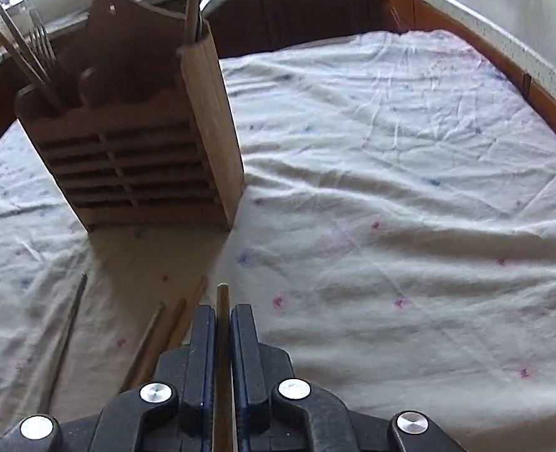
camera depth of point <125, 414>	6.2 cm
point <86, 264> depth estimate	28.6 cm
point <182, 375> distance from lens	7.8 cm
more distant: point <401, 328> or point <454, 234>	point <454, 234>
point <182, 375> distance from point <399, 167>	27.9 cm
